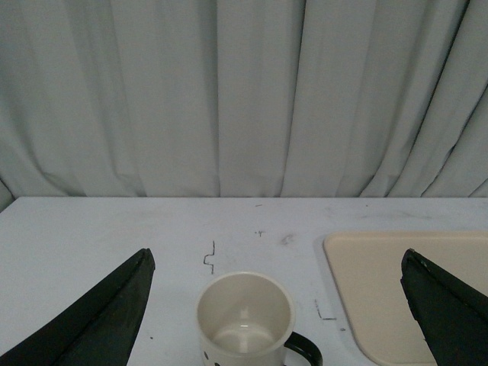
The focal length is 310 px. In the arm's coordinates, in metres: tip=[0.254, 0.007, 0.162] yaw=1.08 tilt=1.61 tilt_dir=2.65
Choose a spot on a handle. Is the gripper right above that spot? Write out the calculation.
Handle: at (304, 351)
Going straight down, the gripper lands: below the picture
Offset right in the picture: about 0.051 m
Offset up in the picture: about 0.089 m
Picture right, in the arm's axes = (cos(yaw), sin(yaw)) = (cos(1.08), sin(1.08)) = (0.471, 0.882)
Picture up, in the arm's axes = (-sin(yaw), cos(yaw)) = (-0.882, 0.471)
Move = offset right * picture right + offset up * picture up = 0.051 * (0.471, 0.882) + 0.089 * (-0.882, 0.471) = (-0.054, 0.087) m
New position = tip + move = (0.254, 0.007) + (-0.054, 0.087) = (0.200, 0.094) m
Distance to move = sqrt((-0.054)^2 + 0.087^2) = 0.102 m
Lined up (within 0.02 m)? 0.102 >= 0.02, so no
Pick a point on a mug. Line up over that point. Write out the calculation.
Mug: at (245, 316)
Going straight down, the gripper lands: below the picture
Offset right in the picture: about 0.002 m
Offset up in the picture: about 0.168 m
Picture right, in the arm's axes = (cos(yaw), sin(yaw)) = (cos(1.08), sin(1.08)) = (0.471, 0.882)
Picture up, in the arm's axes = (-sin(yaw), cos(yaw)) = (-0.882, 0.471)
Move = offset right * picture right + offset up * picture up = 0.002 * (0.471, 0.882) + 0.168 * (-0.882, 0.471) = (-0.147, 0.081) m
New position = tip + move = (0.254, 0.007) + (-0.147, 0.081) = (0.107, 0.088) m
Distance to move = sqrt((-0.147)^2 + 0.081^2) = 0.168 m
Lined up already (within 0.02 m)? 0.168 >= 0.02, so no
